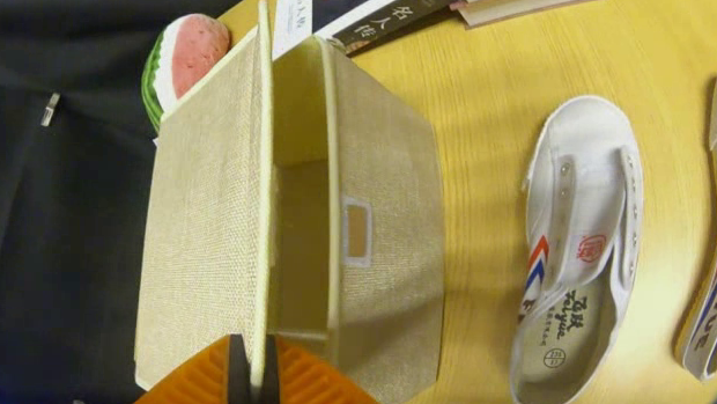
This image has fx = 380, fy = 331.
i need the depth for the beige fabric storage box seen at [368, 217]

8.2 in

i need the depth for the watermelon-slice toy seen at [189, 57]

20.2 in

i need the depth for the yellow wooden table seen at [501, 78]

12.8 in

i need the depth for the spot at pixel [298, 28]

17.1 in

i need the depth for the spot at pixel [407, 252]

9.9 in

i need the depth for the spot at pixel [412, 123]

12.0 in

